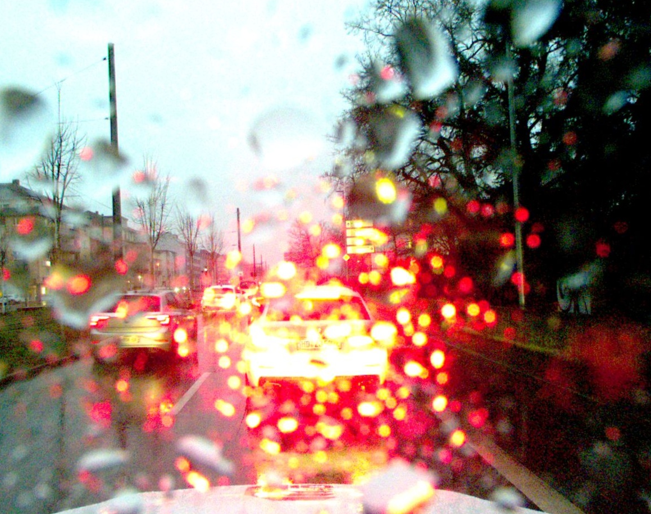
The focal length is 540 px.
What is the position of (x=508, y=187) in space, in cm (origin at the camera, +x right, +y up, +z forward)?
(498, 189, 1562)

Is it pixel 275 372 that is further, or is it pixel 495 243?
pixel 495 243

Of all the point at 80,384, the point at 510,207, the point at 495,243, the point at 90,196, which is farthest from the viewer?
the point at 495,243

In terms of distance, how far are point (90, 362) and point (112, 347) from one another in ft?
2.10

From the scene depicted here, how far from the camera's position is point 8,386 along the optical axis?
7675mm

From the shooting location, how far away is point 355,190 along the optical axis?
3093 cm

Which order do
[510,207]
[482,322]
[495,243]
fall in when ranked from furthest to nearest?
[495,243], [510,207], [482,322]

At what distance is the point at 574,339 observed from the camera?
29.7 ft

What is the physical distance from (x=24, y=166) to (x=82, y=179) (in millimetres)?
1419

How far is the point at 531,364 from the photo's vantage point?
30.0 ft

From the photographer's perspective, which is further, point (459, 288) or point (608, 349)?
point (459, 288)

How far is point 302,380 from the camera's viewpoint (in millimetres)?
6328

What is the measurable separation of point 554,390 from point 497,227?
8027 millimetres

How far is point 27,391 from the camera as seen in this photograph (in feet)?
24.3

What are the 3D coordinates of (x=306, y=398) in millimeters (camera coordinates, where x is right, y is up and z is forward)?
(-235, -1626, 6305)

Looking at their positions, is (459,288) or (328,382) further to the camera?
(459,288)

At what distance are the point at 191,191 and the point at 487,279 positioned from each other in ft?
71.8

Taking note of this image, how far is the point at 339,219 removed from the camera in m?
36.3

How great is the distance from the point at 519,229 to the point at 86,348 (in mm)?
10937

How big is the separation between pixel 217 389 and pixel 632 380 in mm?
5462

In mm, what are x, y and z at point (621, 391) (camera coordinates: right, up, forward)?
(3738, -1706, 7215)

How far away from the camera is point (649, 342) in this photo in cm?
725

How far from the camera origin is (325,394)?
632 centimetres
